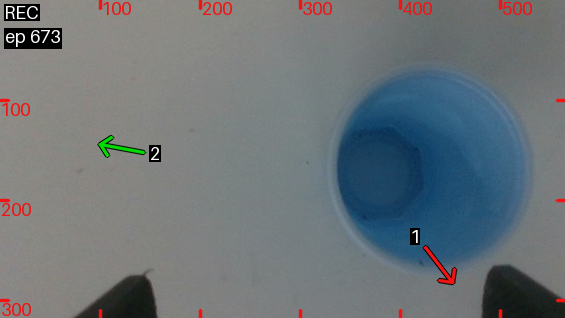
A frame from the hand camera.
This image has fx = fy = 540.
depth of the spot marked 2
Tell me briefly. 25.8 centimetres or so.
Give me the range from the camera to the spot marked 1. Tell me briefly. Approximately 26.0 centimetres.
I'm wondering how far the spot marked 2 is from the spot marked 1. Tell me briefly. Roughly 18.3 centimetres in a straight line.
